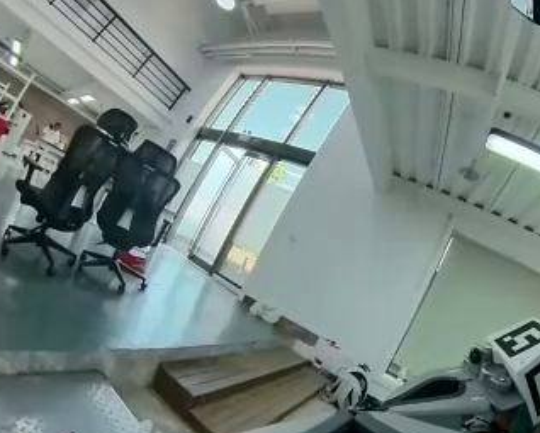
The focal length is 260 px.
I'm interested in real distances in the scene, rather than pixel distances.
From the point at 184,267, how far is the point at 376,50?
3771mm

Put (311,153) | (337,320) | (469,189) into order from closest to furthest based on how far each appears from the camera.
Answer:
1. (469,189)
2. (337,320)
3. (311,153)

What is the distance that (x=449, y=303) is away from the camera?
8.231 ft

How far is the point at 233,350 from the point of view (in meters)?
2.039

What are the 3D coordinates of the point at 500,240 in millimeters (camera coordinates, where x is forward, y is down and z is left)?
(2361, 131, -2777)

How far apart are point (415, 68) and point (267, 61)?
16.572 feet

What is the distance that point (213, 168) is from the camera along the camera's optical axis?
580.0 cm

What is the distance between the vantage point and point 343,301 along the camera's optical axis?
10.079 feet

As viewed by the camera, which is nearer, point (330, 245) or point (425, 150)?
point (425, 150)

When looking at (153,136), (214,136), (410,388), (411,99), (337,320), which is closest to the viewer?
(410,388)

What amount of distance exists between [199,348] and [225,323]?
76.8 centimetres

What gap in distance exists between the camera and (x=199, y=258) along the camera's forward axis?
499.6 cm

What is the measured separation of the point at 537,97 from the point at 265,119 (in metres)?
4.914

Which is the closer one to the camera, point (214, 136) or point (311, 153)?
point (311, 153)

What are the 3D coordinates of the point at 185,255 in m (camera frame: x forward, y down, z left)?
(5.205, 0.713, 1.662)

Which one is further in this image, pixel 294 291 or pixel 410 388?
pixel 294 291

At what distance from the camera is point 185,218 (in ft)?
18.505

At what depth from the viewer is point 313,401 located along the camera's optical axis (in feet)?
6.548

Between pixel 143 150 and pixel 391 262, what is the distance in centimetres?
282.6

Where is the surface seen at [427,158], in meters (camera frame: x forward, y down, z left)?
(2.569, -0.734, -1.677)

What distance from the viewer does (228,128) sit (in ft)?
19.638

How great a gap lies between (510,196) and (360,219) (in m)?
1.898

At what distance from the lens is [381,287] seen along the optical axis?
290.4 centimetres
